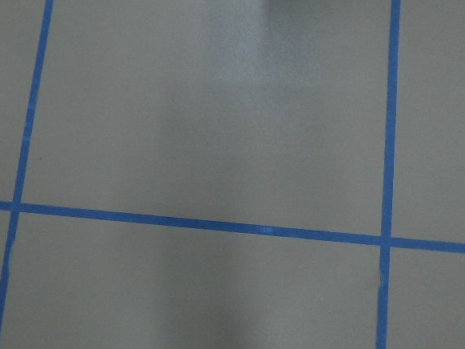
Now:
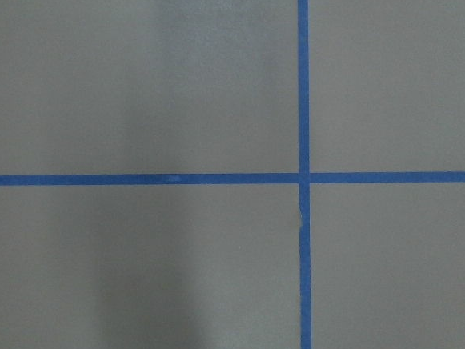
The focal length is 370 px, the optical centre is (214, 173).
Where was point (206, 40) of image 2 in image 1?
[302, 112]
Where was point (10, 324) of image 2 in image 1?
[113, 345]
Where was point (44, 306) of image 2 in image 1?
[143, 333]
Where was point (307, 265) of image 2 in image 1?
[384, 322]
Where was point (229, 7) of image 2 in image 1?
[325, 85]
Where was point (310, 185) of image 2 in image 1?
[391, 248]
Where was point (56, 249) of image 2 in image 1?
[158, 282]
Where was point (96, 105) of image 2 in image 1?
[203, 160]
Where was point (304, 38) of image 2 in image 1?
[392, 116]
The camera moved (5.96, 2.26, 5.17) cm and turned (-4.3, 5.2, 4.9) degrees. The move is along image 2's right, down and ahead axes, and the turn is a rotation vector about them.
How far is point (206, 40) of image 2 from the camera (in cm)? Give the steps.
Match in image 1: (302, 112)
Lens distortion: small
With the camera's turn undone = (302, 112) rotated by (4.3, -5.2, -4.9) degrees = (262, 78)
Shift in x = 262 - 206 = 56 px
Pixels from centre = 262 - 214 = 48 px
Depth = (focal length * move right - pixels from centre * move ahead) / shift = (370 * 5.96 - 48 * 5.17) / 56 = (2205.2 - 248.16) / 56 = 1957.04 / 56 = 34.9 cm
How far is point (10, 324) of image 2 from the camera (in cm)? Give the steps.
Match in image 1: (113, 345)
Lens distortion: small
With the camera's turn undone = (113, 345) rotated by (4.3, -5.2, -4.9) degrees = (94, 326)
Shift in x = 94 - 10 = 84 px
Pixels from centre = 94 - 214 = -120 px
Depth = (focal length * move right - pixels from centre * move ahead) / shift = (370 * 5.96 - (-120) * 5.17) / 84 = (2205.2 - (-620.4)) / 84 = 2825.6 / 84 = 33.6 cm
